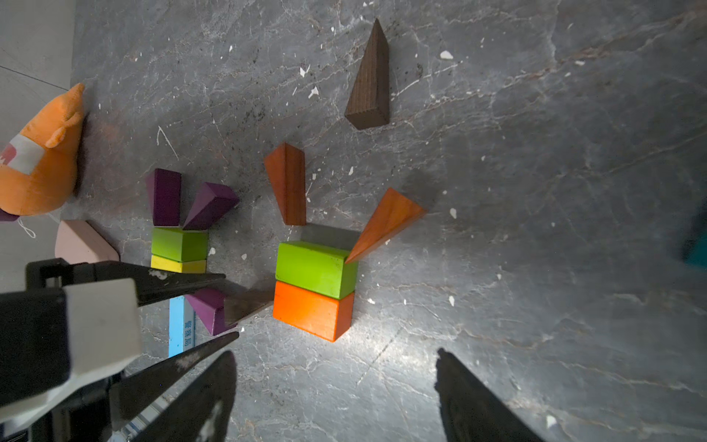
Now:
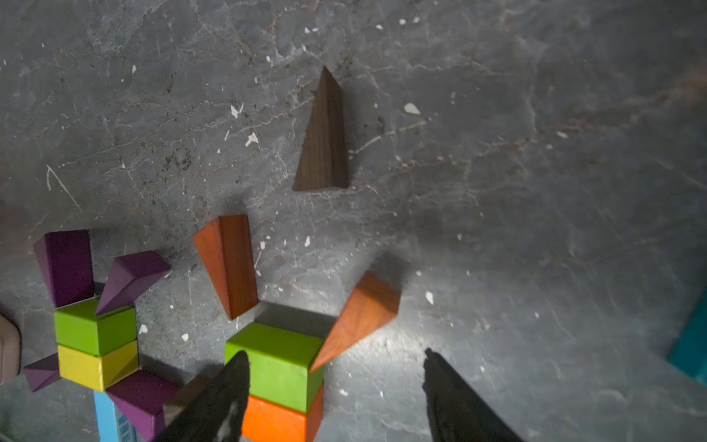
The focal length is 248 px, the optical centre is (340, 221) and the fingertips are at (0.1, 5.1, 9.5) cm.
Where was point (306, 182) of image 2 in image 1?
[355, 107]
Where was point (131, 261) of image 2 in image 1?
[213, 186]
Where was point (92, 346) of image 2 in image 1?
[177, 253]
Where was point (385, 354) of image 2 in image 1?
[411, 266]
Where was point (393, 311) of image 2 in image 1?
[419, 207]
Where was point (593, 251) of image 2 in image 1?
[609, 162]
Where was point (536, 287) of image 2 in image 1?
[553, 198]
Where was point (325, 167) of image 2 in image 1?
[371, 93]
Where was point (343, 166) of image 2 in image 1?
[385, 102]
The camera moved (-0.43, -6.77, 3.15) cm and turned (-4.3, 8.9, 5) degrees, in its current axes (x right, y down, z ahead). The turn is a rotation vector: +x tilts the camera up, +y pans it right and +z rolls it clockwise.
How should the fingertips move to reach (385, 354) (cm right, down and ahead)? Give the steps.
Match in image 1: (411, 266)
Lens distortion: small
Without the rotation = (411, 266) rotated by (4.3, -8.9, -5) degrees = (373, 241)
Parallax in y = 241 - 354 = -113 px
Pixels from centre = 241 - 221 = 20 px
Depth = (focal length * move down - pixels from centre * move ahead) / parallax = (248 * (-6.77) - 20 * 3.15) / (-113) = (-1678.96 - 63) / (-113) = -1741.96 / (-113) = 15.4 cm
Right of the camera ≈ 2.8 cm
Down from the camera ≈ 7.7 cm
From the fingertips = (right, down, depth) - fingertips = (2.8, 7.7, 15.4) - (0.1, 5.1, 9.5) = (2.7, 2.6, 5.9) cm
If I closed now, would that point be between the fingertips? no
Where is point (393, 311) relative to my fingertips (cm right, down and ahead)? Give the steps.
Match in image 1: (419, 207)
Lens distortion: small
Without the rotation = (419, 207) rotated by (4.3, -8.9, -5) degrees = (376, 184)
Parallax in y = 184 - 311 = -127 px
Pixels from centre = 184 - 221 = -37 px
Depth = (focal length * move down - pixels from centre * move ahead) / parallax = (248 * (-6.77) - (-37) * 3.15) / (-127) = (-1678.96 - (-116.55)) / (-127) = -1562.41 / (-127) = 12.3 cm
Right of the camera ≈ 2.6 cm
Down from the camera ≈ 4.2 cm
From the fingertips = (right, down, depth) - fingertips = (2.6, 4.2, 12.3) - (0.1, 5.1, 9.5) = (2.5, -0.9, 2.8) cm
If I closed now, would that point be between the fingertips? no
